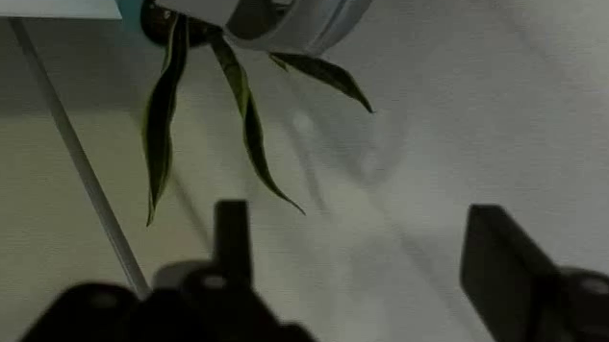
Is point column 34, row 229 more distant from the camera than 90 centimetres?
yes
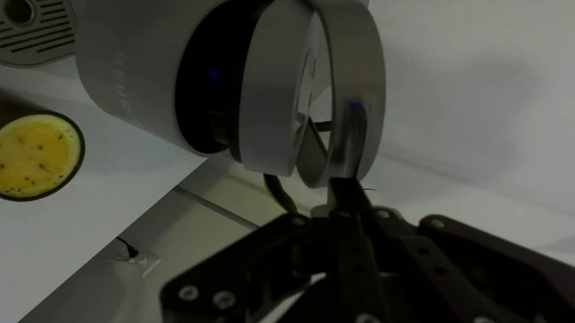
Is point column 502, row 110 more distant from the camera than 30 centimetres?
yes
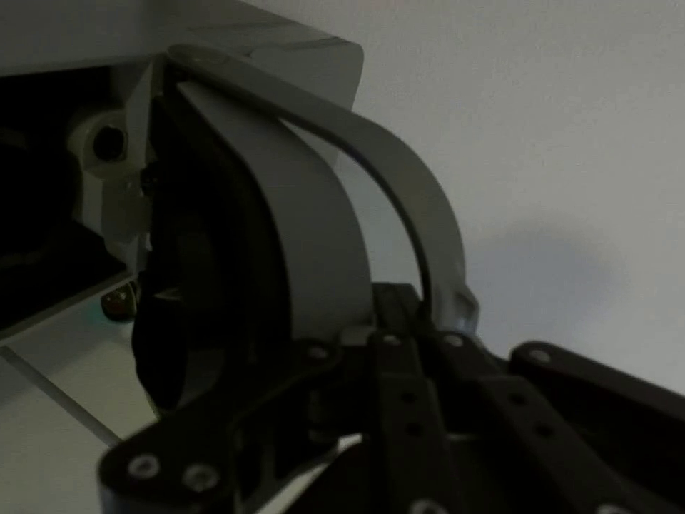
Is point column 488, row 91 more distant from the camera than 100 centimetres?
no
